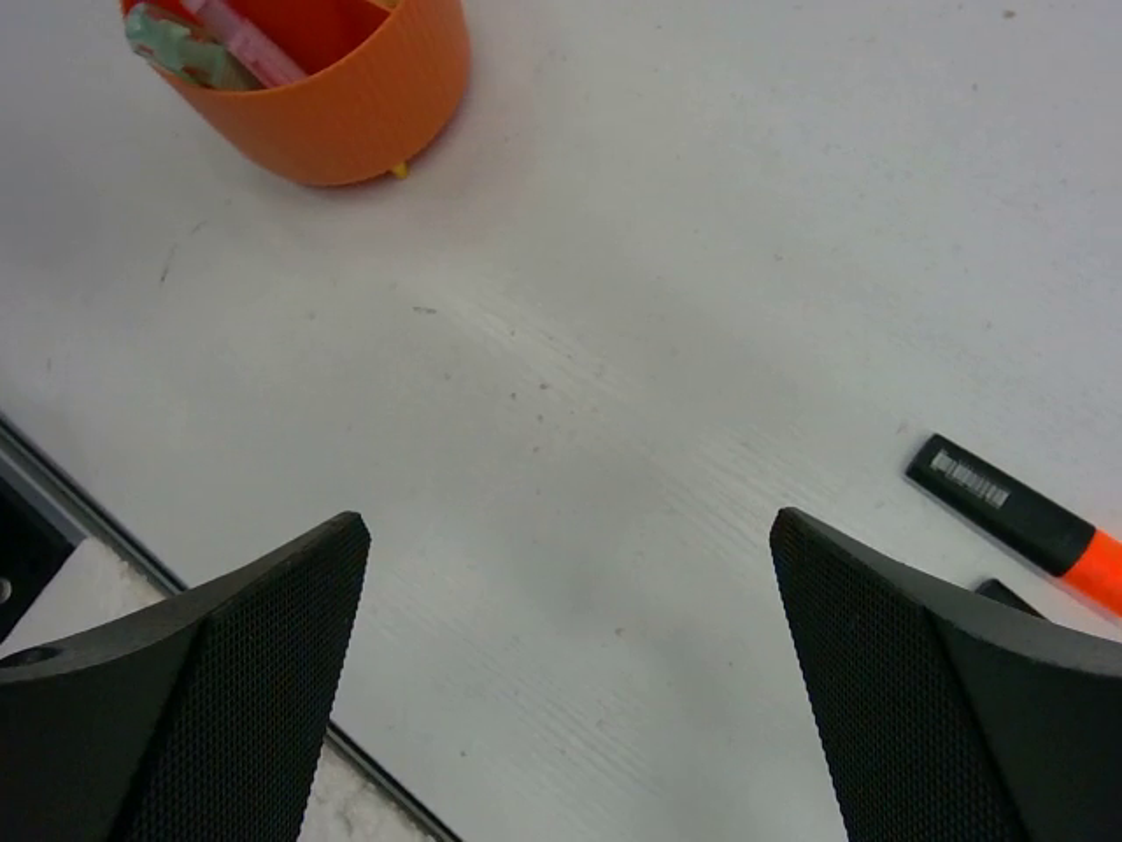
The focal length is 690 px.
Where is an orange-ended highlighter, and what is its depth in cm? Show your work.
Pixel: (1015, 516)
Endpoints: (1010, 547), (1044, 496)
Apparent size = √((1044 − 1010)² + (547 − 496)²) = 61 px
Actual size ≈ 2.6 cm
Depth = focal length × actual size ÷ apparent size = 690 × 2.6 ÷ 61 = 29.4 cm
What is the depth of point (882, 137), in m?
0.35
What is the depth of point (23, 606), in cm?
34.4
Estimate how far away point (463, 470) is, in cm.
34.0
